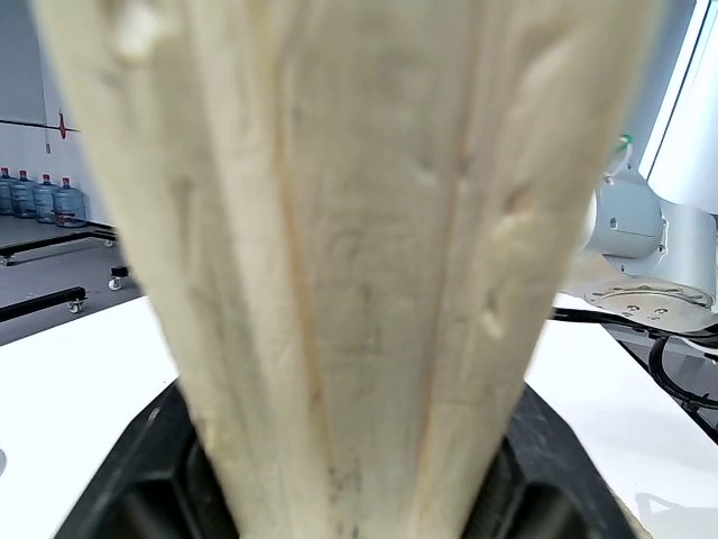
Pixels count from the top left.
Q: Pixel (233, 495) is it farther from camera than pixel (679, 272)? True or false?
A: false
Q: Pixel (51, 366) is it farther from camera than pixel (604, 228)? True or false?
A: true
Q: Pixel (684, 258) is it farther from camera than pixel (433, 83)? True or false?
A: true
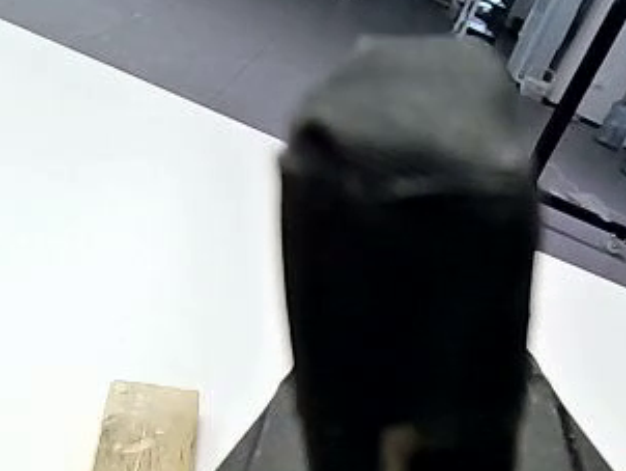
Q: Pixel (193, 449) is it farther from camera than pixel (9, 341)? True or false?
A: false
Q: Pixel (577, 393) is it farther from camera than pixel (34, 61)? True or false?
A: false
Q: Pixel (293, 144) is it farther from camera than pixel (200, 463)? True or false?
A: false
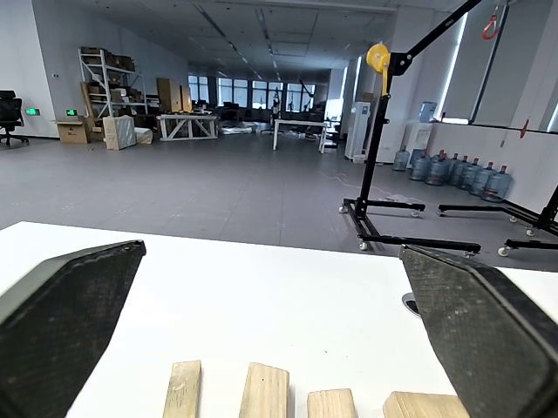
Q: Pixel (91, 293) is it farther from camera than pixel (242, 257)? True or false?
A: false
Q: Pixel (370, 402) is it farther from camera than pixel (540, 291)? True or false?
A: false
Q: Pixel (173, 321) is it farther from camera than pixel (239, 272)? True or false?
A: false
